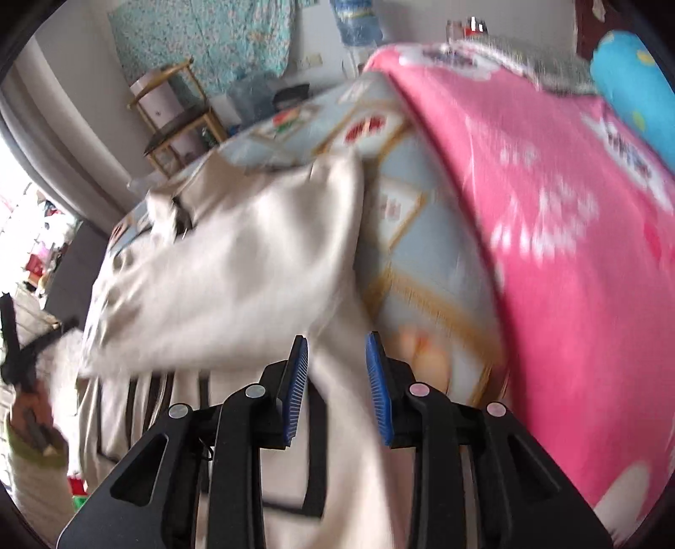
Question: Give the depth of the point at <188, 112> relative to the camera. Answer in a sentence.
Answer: The point at <188, 112> sits about 40 inches away.

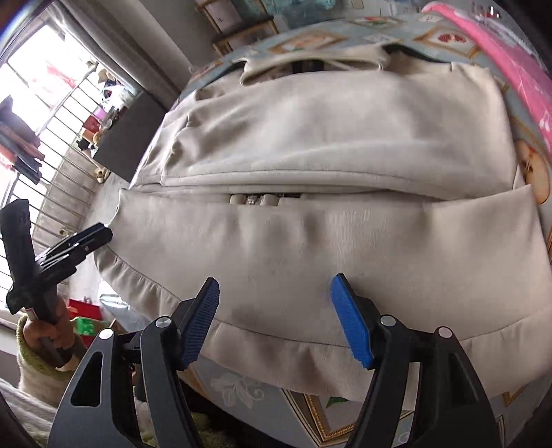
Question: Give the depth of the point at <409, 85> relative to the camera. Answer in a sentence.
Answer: The point at <409, 85> sits about 6 inches away.

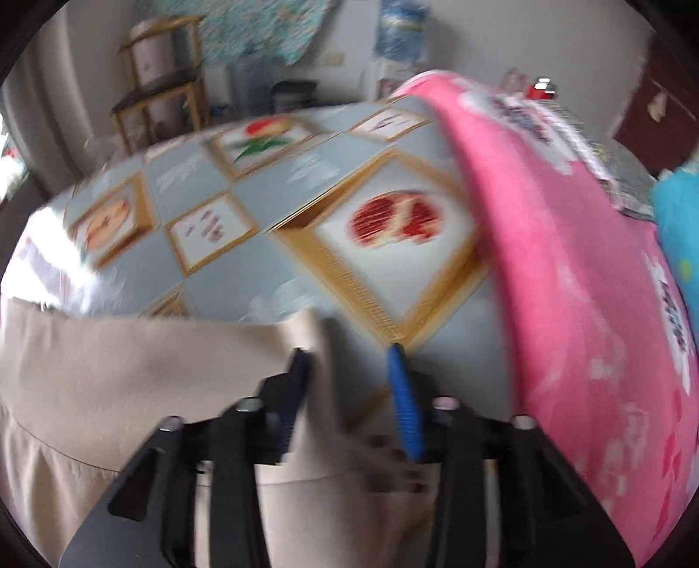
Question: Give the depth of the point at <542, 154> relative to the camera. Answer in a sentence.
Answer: The point at <542, 154> sits about 10 inches away.

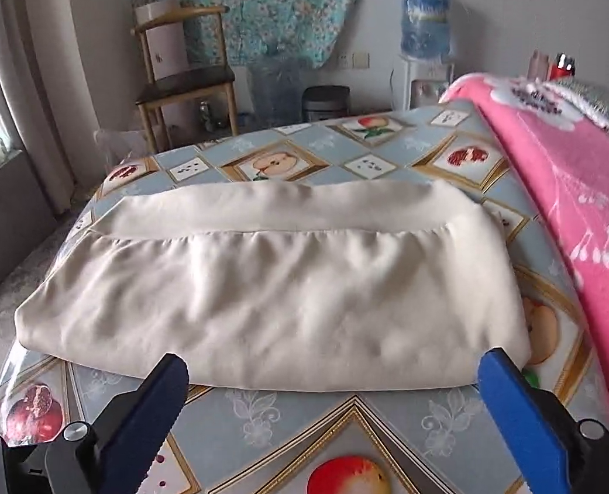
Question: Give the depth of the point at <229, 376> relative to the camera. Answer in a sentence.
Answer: The point at <229, 376> sits about 10 inches away.

